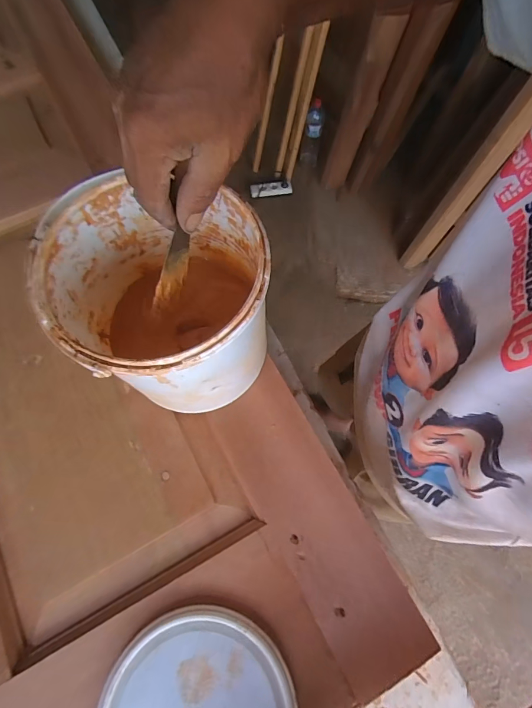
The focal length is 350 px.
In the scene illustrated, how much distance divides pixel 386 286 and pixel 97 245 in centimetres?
132.7

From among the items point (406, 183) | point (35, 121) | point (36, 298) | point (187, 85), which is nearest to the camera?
point (187, 85)

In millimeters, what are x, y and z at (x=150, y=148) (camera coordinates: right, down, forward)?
(-66, -117, 200)

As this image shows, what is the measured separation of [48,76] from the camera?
617mm

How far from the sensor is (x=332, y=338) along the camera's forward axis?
1.40 m

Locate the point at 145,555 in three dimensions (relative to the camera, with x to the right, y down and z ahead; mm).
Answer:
(-129, 217, 378)

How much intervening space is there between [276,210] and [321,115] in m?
0.43

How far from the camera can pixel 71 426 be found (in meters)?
0.41

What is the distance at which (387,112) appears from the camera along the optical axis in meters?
1.39

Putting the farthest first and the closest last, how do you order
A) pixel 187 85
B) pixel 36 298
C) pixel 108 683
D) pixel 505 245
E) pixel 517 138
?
pixel 517 138
pixel 108 683
pixel 36 298
pixel 505 245
pixel 187 85

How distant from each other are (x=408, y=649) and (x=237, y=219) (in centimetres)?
44.3

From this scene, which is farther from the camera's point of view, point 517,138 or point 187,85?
point 517,138

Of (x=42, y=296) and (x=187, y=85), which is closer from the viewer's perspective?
(x=187, y=85)

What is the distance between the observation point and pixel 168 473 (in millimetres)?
405

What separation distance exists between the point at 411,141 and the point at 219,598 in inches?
70.31

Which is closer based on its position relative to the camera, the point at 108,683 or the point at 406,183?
the point at 108,683

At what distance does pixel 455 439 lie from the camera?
1.044 ft

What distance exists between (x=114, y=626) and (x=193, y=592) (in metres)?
0.08

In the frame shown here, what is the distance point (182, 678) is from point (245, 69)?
0.48m

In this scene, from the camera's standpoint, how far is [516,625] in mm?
1098

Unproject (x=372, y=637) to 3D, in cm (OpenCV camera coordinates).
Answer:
(10.5, 28.0, 34.7)

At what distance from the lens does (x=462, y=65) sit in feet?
4.15

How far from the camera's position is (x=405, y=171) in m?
1.64
